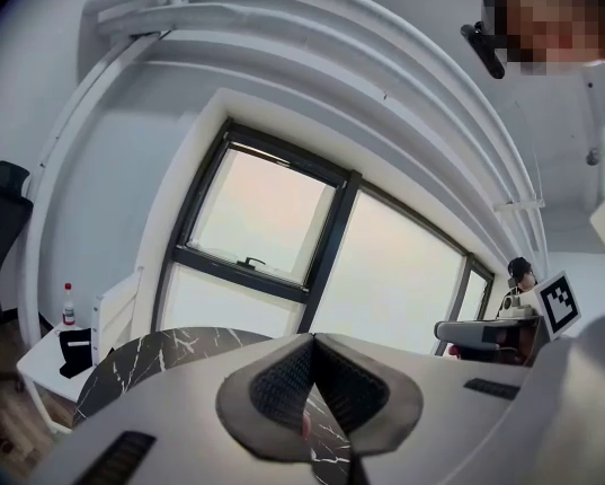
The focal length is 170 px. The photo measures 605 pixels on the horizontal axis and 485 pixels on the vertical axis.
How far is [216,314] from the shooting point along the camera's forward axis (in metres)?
0.879

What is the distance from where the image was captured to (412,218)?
1055 millimetres

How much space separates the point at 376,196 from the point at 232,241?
0.919 m

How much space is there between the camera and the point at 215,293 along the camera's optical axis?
879 millimetres

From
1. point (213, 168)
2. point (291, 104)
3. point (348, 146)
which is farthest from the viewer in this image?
point (213, 168)

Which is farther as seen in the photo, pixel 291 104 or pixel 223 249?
pixel 223 249

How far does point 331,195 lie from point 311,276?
51.2 centimetres

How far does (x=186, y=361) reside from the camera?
34.2 cm

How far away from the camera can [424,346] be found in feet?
3.742

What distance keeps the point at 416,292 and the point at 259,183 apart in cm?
133.7

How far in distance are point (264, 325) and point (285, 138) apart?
1088 mm

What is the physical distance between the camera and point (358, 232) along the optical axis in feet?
3.325

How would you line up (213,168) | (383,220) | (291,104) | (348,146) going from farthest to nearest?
(383,220)
(213,168)
(348,146)
(291,104)

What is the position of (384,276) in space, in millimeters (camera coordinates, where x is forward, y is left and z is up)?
(1047, -550, -228)

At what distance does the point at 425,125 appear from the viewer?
60.7 centimetres

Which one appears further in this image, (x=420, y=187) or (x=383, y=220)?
(x=383, y=220)

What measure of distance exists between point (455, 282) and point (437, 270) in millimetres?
340

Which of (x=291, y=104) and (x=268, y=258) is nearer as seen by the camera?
(x=291, y=104)

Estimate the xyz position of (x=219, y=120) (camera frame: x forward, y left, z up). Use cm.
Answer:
(76.9, 45.2, 66.3)

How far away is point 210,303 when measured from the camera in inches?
34.37

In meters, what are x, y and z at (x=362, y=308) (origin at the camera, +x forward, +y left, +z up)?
(1.013, -0.386, -0.428)

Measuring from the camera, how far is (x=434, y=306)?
1151mm

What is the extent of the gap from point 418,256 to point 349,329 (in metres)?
0.740
